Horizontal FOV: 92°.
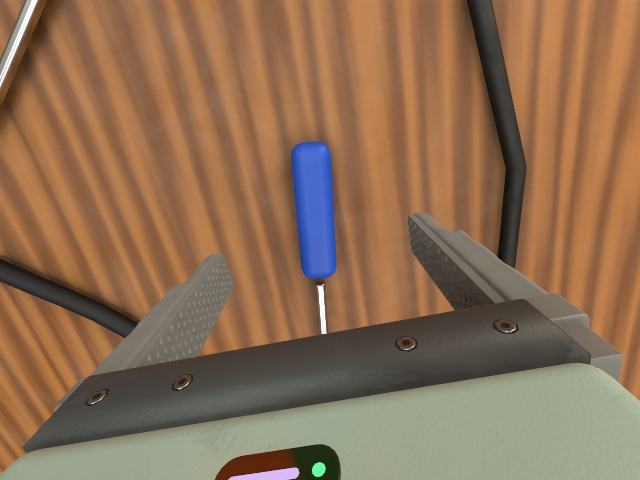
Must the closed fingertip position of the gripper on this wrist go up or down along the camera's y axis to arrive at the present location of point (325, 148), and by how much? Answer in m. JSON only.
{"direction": "up", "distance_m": 0.073}

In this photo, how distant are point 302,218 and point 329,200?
0.081ft

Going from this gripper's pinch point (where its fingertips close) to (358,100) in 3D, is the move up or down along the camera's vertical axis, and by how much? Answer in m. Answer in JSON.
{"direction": "up", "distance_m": 0.109}

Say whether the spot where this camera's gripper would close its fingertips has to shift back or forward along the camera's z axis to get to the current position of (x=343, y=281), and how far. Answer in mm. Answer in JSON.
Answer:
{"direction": "forward", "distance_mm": 89}

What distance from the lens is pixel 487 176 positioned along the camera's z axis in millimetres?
243

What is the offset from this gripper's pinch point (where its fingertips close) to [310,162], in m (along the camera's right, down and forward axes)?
(-0.005, -0.063, 0.034)

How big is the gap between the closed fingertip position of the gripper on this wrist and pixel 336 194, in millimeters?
77

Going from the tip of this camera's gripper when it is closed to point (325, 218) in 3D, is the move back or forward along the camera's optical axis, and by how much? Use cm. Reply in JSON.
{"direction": "forward", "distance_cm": 4.9}

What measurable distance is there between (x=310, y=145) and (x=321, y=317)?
0.145m

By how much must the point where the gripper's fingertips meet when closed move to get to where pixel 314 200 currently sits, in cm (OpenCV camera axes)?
(-0.3, -3.7, 4.3)

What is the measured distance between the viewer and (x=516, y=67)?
0.216 meters

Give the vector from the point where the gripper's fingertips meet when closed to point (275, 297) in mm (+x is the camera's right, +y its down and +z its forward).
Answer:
(-39, 45, 95)

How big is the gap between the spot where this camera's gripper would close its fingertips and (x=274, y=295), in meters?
0.111

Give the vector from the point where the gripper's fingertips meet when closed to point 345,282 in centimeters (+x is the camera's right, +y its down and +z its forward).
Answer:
(2.4, 3.0, 9.0)

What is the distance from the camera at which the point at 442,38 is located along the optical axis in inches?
8.27

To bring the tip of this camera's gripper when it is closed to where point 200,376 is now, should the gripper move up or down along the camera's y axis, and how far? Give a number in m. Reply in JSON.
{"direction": "down", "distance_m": 0.023}

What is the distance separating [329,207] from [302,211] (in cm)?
2.1

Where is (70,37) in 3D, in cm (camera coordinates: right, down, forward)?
(-17.0, -13.8, 21.0)

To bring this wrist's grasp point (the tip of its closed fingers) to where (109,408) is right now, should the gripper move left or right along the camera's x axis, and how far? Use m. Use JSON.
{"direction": "left", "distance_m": 0.044}

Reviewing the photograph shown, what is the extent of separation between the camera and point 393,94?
0.222 m
